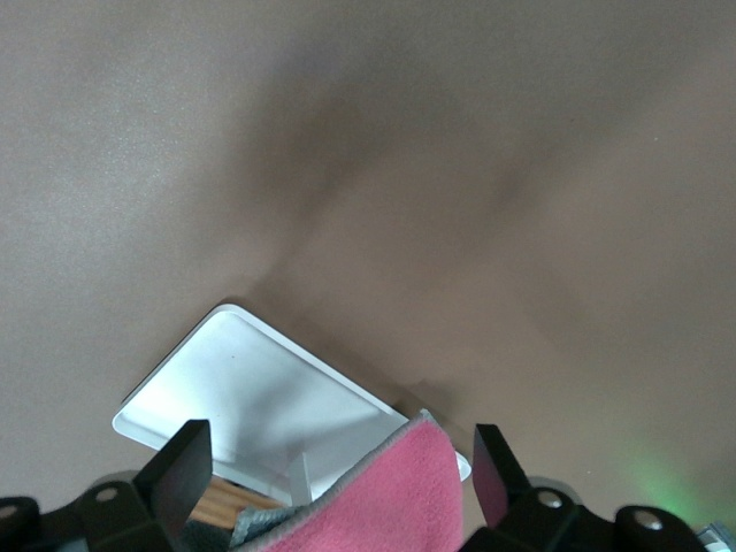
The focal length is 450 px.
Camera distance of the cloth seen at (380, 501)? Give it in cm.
22.1 cm.
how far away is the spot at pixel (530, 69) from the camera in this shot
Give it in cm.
22.0 cm.
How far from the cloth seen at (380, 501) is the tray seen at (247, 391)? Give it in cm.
10.3 cm.
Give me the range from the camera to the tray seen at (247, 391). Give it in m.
0.270 m.
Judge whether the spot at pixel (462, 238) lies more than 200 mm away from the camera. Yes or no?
Yes.
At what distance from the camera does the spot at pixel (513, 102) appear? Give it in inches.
8.9 in.
